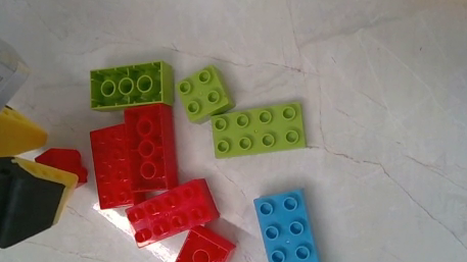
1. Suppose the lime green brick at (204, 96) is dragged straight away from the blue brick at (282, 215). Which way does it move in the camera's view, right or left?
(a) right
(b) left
b
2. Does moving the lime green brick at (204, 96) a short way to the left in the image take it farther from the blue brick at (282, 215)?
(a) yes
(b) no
a
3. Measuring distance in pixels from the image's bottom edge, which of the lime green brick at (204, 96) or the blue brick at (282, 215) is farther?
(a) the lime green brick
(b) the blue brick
a
